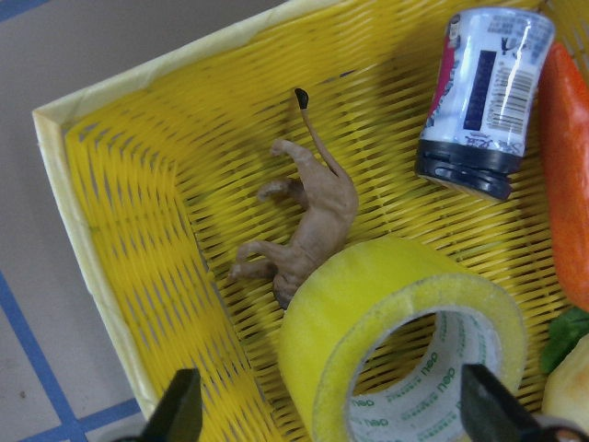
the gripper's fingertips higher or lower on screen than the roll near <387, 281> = lower
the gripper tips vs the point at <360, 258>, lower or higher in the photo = lower
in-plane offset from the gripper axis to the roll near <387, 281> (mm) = right: 26; up: 32
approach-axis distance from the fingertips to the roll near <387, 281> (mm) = 19
